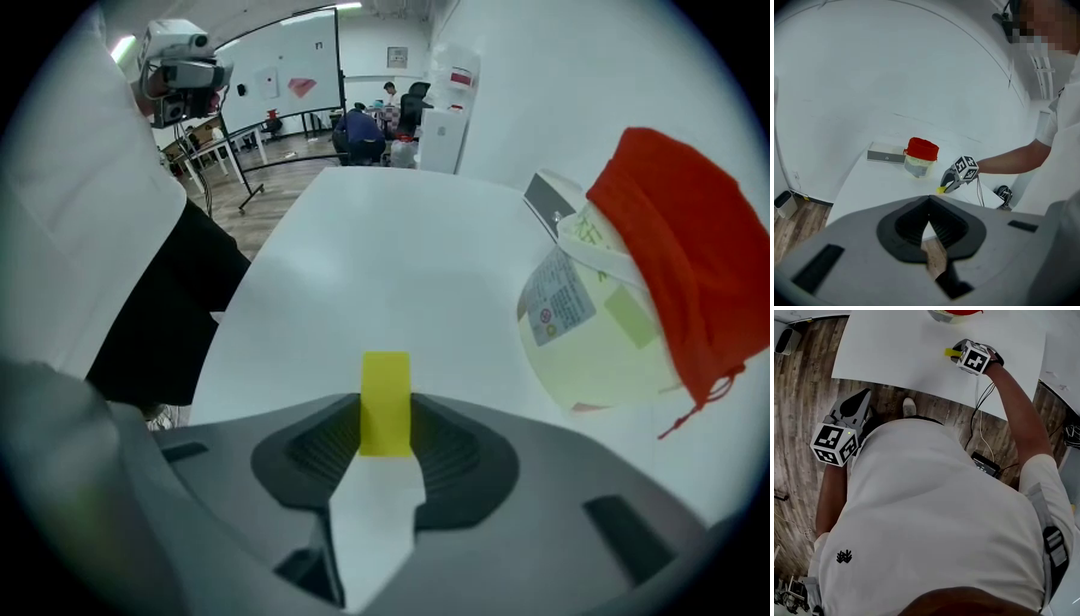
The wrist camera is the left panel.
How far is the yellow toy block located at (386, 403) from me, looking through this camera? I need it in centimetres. Looks like 11.1 cm.
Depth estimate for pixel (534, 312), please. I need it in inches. It's about 4.9 in away.
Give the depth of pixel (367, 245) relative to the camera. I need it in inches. 8.1 in, roughly.
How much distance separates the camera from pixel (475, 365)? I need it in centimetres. Depth: 13.6 cm.
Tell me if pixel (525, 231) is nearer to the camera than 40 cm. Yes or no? yes
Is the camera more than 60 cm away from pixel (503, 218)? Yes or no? no
